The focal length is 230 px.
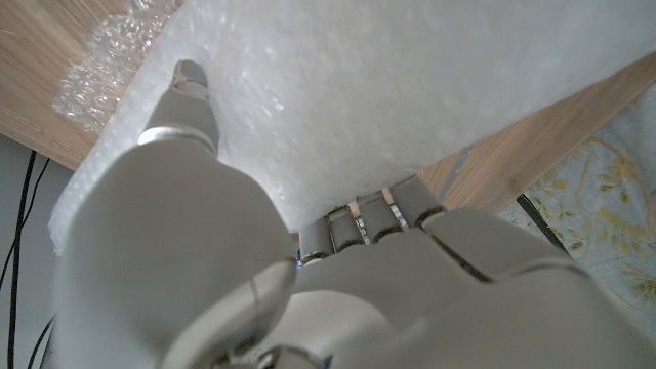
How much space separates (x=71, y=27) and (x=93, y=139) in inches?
3.78

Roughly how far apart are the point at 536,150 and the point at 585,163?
0.466 ft

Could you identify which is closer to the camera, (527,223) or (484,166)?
(484,166)

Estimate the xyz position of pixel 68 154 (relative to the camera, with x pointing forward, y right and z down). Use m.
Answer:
(0.213, -0.238, -0.031)

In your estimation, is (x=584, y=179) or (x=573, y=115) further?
(x=584, y=179)

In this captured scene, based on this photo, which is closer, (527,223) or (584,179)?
(584,179)

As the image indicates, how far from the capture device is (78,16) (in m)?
0.139

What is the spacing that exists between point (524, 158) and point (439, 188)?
0.156m

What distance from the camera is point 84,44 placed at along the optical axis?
150 millimetres

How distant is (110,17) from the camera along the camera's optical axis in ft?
0.465

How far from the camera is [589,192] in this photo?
0.465 m

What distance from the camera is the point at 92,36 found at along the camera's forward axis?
5.80 inches

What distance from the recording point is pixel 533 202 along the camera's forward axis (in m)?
0.610

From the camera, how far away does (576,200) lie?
19.60 inches

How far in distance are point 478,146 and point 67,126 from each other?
0.489 m

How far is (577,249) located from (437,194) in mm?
376

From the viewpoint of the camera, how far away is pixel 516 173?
0.483m

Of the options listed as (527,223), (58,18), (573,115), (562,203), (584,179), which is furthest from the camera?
(527,223)

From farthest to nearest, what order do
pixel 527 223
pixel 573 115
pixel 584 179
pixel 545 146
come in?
pixel 527 223, pixel 584 179, pixel 545 146, pixel 573 115

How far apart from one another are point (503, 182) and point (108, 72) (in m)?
0.661

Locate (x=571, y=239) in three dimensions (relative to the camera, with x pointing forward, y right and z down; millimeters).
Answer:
(537, 583, 106)

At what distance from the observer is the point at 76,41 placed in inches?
5.82

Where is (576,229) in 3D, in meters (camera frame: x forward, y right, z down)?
(0.518, 0.574, 0.081)
